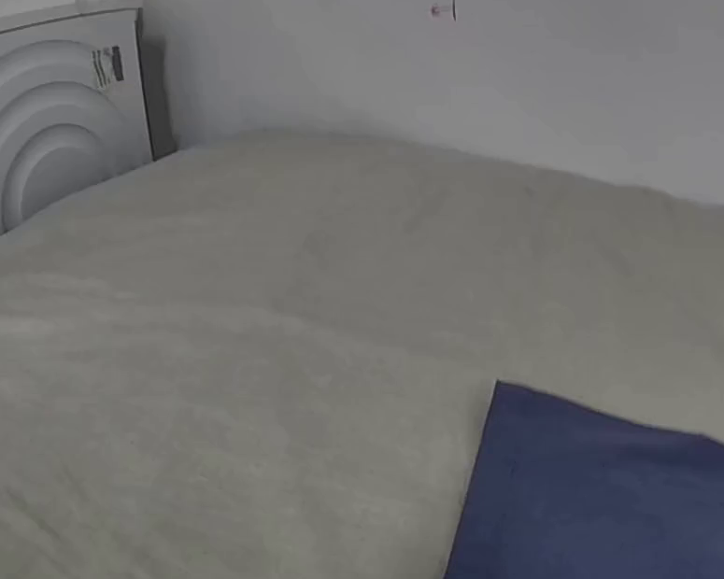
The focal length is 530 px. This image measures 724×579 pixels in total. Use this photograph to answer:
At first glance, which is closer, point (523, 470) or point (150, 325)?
point (523, 470)

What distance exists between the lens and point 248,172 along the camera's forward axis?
757 millimetres

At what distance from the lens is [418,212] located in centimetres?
58.3

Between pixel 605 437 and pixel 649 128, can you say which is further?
pixel 649 128

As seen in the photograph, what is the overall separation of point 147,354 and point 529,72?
2.726 ft

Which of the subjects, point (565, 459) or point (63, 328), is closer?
point (565, 459)

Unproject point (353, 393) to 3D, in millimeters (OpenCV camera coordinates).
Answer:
(-5, 59, 299)

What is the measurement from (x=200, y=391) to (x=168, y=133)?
1.12 meters

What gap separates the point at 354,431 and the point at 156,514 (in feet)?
0.36

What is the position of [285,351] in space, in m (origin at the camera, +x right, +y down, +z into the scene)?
(-0.049, 0.038, 0.337)

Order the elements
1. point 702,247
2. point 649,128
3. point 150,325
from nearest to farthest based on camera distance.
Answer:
point 150,325 → point 702,247 → point 649,128

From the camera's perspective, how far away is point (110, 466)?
25.5 centimetres

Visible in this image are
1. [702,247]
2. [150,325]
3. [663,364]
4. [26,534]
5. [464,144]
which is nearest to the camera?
[26,534]

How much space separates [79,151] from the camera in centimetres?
92.7

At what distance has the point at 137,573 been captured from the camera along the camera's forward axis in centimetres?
19.6

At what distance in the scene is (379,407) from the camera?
286mm

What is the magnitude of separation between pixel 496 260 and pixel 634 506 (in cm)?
28.8

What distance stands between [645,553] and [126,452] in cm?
26.8

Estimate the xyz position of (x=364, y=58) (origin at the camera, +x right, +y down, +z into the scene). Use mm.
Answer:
(-4, -462, 1010)

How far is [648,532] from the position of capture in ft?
0.65

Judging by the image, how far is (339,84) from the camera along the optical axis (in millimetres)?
1051

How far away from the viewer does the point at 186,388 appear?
0.31m

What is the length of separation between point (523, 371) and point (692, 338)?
0.16 m
